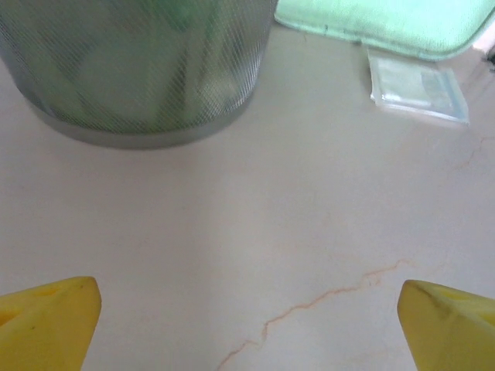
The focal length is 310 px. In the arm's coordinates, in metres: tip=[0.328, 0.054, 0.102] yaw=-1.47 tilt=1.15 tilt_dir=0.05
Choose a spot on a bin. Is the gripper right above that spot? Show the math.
Bin: pixel (139, 85)
Where the gripper would land: (229, 348)
Gap right in the image ≈ -0.067 m
Gap up in the image ≈ 0.134 m
Image right, in the arm's axes = (cos(yaw), sin(yaw)) = (cos(-1.47), sin(-1.47)) = (0.101, -0.995)
Image up, in the arm's axes = (-sin(yaw), cos(yaw)) = (0.995, 0.101)
Move = gap right · image right + gap up · image up = -0.067 · (0.101, -0.995) + 0.134 · (0.995, 0.101) = (0.127, 0.080) m
New position = tip + move = (0.328, 0.054) + (0.127, 0.080) = (0.455, 0.134) m
Distance to move = √(0.127² + 0.080²) = 0.150 m
Lined up (within 0.02 m)? 0.150 ≥ 0.02, so no
